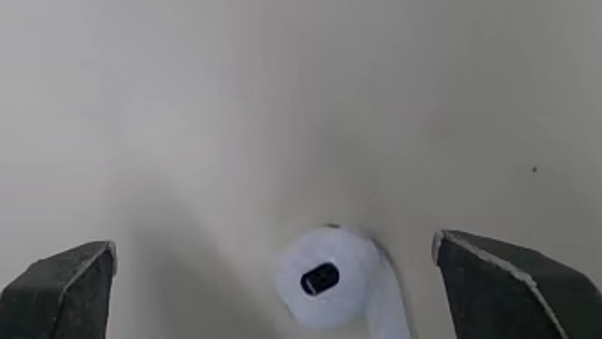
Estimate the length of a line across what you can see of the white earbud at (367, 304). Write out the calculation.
Physical span ≈ 2.3 cm
Opposite edges: (289, 248), (411, 336)
Apparent span = √((411 − 289)² + (336 − 248)²) = 150 px
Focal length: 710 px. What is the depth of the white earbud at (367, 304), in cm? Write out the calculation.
Depth = focal length × physical span ÷ apparent span = 710 × 2.3 ÷ 150 = 10.9 cm
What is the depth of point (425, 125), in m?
0.107
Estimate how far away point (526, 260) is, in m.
0.083
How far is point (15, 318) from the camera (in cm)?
7.3
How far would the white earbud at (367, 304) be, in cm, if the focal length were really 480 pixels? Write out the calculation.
Depth = focal length × physical span ÷ apparent span = 480 × 2.3 ÷ 150 = 7.4 cm
